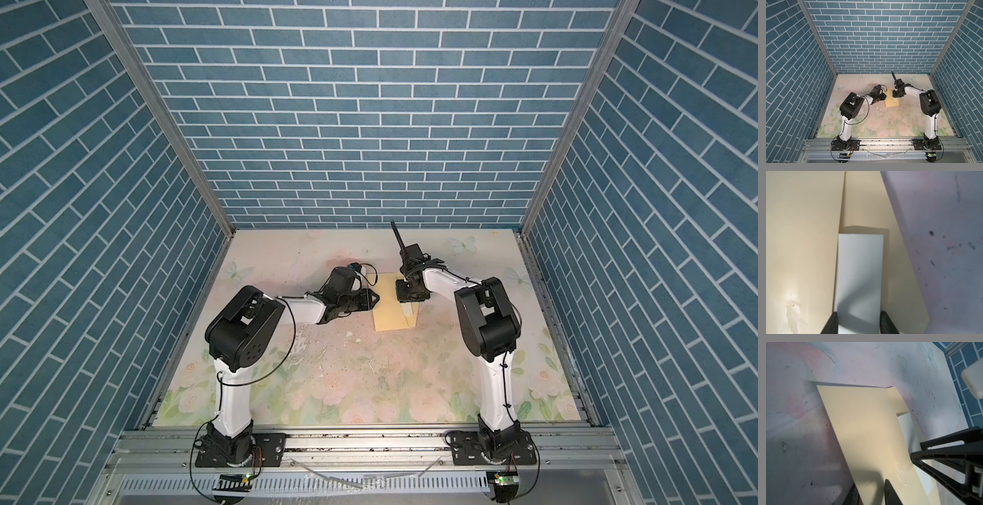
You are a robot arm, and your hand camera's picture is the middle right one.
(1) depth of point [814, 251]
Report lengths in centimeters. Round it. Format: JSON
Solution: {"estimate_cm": 9}
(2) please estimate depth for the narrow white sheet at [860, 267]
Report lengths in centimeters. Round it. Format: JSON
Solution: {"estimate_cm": 9}
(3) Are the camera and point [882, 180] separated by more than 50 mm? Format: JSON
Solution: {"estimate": true}
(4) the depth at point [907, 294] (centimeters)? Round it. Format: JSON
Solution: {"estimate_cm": 10}
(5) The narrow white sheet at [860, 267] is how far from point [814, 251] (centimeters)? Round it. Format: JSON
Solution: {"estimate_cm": 4}
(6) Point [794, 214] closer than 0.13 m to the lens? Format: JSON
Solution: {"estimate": true}
